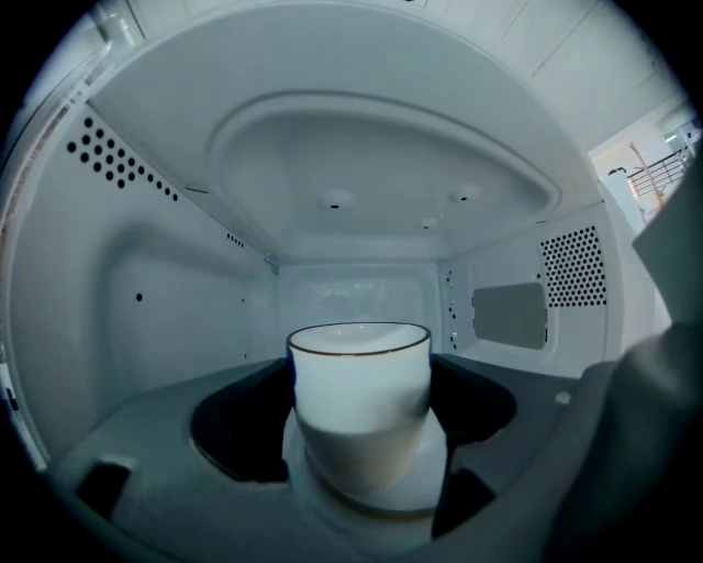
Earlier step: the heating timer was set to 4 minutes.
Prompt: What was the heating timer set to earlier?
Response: 4 minutes

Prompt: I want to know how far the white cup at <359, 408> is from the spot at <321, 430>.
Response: approx. 0.026 m

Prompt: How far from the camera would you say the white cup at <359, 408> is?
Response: approx. 0.057 m

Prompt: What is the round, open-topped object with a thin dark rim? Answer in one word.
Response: Cup

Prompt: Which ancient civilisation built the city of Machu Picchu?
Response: The Inca

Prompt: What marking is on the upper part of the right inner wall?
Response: It has a patch of small dark round holes arranged in a grid.

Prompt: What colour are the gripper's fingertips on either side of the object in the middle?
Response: The gripper's fingertips are black.

